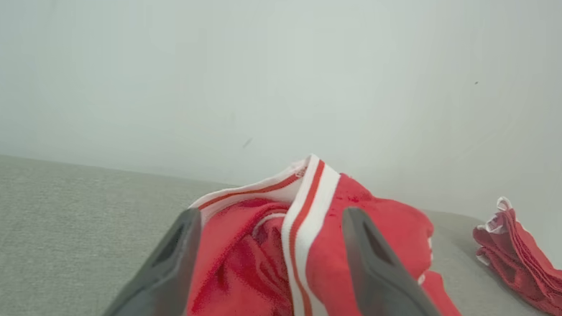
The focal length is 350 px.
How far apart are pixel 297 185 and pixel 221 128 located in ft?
1.256

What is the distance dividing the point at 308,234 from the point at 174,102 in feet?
1.336

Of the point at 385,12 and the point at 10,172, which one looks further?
the point at 385,12

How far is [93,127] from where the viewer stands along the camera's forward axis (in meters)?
0.469

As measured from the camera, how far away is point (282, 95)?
544 mm

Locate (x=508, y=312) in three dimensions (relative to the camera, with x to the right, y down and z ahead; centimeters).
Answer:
(24.1, 16.1, 34.4)

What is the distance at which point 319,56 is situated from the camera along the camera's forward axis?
53.8 cm

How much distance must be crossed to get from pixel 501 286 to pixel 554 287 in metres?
0.052

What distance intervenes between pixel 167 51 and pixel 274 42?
147mm

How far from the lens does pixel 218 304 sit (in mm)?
139

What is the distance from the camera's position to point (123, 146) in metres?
0.492

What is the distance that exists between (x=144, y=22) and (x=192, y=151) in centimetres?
18.4

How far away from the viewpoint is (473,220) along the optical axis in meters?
0.637

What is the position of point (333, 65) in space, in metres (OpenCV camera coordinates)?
(0.079, -0.138, 0.552)

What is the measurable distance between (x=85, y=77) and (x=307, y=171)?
395 millimetres

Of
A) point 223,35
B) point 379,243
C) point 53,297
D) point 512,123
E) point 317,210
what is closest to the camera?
point 379,243

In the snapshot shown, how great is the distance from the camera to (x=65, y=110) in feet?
1.465

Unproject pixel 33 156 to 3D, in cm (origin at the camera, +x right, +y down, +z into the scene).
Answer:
(-33.5, -0.4, 45.2)

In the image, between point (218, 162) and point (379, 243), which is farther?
point (218, 162)

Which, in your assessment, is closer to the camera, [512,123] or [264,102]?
[264,102]

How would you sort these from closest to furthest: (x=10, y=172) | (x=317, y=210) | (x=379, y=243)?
(x=379, y=243)
(x=317, y=210)
(x=10, y=172)

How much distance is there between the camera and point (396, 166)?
684 mm

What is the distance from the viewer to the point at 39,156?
0.456 m
